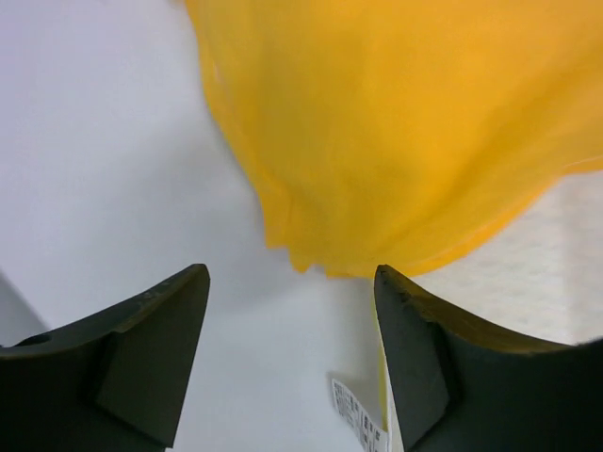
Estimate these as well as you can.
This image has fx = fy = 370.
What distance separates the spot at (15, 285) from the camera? 35.2 centimetres.
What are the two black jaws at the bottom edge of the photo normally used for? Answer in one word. Gripping
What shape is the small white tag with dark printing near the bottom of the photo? It is a narrow strip, roughly rectangular.
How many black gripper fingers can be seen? There are two black gripper fingers.
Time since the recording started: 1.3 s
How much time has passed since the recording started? 1.3 s have passed since the recording started.
